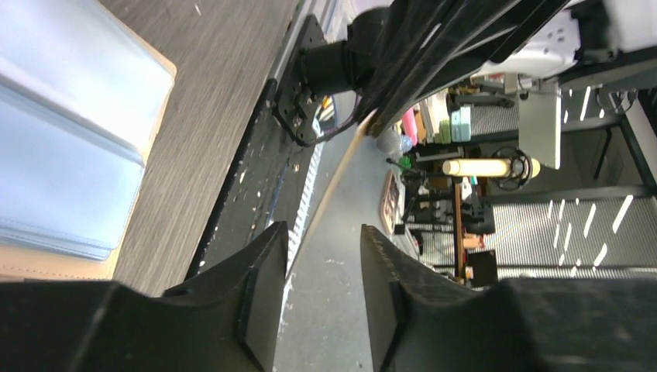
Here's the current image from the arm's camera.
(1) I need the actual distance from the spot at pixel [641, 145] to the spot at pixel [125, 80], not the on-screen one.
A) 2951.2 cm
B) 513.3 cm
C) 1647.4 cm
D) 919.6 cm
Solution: B
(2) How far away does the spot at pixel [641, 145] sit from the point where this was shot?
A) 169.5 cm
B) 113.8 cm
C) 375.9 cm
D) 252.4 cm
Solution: C
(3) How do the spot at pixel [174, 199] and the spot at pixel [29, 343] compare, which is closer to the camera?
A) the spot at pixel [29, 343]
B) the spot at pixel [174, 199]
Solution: A
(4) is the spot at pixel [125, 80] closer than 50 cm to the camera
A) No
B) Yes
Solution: B
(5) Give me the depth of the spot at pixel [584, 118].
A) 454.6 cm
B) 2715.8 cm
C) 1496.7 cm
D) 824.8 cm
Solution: A
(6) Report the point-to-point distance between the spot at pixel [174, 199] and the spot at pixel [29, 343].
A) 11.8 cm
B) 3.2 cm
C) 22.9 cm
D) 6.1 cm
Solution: C
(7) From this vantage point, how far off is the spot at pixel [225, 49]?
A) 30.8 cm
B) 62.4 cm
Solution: A
